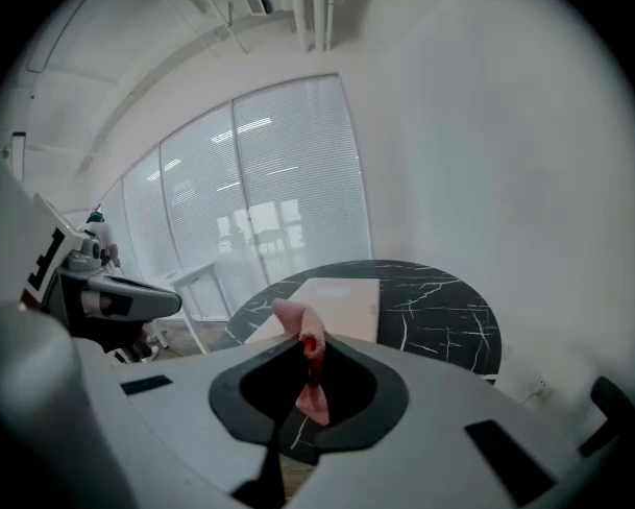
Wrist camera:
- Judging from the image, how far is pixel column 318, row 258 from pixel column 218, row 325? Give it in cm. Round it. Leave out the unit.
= 152
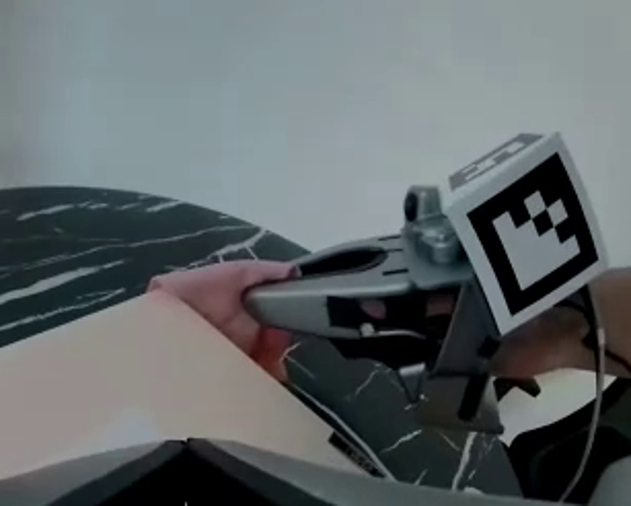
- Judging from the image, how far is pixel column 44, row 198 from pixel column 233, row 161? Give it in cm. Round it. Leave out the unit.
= 44
